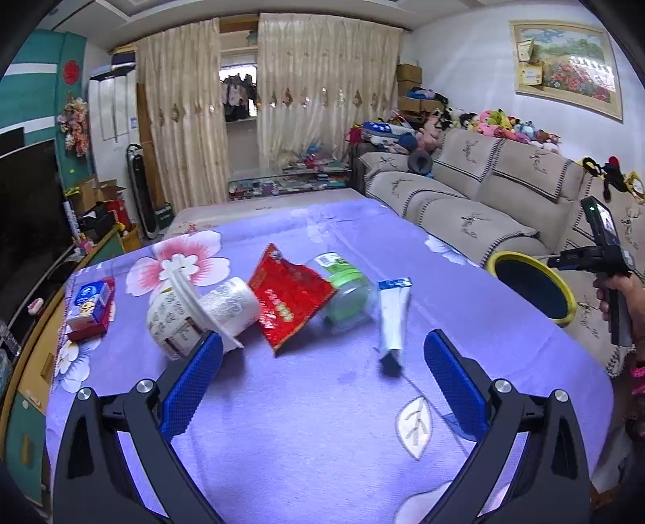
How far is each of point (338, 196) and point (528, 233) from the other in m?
1.659

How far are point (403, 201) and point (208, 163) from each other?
2.001 metres

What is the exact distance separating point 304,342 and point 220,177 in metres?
2.628

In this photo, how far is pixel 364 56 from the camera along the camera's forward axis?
202.9cm

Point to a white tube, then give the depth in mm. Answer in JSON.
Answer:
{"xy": [392, 315], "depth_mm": 224}

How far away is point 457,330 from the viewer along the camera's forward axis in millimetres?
231

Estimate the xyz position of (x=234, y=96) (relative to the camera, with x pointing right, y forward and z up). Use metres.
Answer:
(-1.053, 2.401, 2.087)

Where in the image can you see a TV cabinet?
[32,362]

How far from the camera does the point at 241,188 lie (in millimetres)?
2391

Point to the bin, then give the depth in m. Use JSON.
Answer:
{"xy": [532, 287], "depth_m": 0.437}

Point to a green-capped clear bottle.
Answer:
(346,291)

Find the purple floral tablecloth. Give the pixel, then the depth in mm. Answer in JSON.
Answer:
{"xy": [322, 403], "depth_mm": 174}

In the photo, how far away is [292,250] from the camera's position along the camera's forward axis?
363 mm

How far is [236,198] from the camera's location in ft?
7.717

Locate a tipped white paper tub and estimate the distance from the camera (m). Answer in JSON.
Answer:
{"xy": [202, 315], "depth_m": 0.160}

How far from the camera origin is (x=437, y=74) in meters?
1.886

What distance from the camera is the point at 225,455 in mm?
130

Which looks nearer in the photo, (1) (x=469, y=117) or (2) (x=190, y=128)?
(1) (x=469, y=117)

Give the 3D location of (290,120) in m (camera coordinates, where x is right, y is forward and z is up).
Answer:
(-0.330, 2.395, 1.612)

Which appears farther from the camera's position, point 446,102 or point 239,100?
point 239,100

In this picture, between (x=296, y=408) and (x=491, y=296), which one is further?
(x=491, y=296)

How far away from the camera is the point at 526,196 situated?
1.128m

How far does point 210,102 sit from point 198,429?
277.3cm
